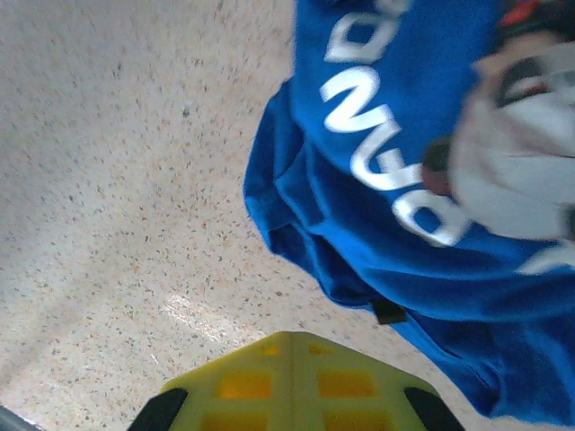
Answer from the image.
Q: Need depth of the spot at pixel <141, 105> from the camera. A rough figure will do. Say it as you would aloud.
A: two hundred forty-six millimetres
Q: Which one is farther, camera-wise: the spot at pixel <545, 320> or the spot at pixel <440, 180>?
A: the spot at pixel <545, 320>
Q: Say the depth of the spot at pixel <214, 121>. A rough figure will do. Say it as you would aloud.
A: two hundred thirty-three millimetres
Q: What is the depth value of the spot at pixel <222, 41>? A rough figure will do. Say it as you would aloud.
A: two hundred twenty-nine millimetres
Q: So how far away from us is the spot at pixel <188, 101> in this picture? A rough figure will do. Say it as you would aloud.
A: two hundred thirty-seven millimetres
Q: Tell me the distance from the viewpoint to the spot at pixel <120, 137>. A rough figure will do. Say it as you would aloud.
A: two hundred fifty-two millimetres
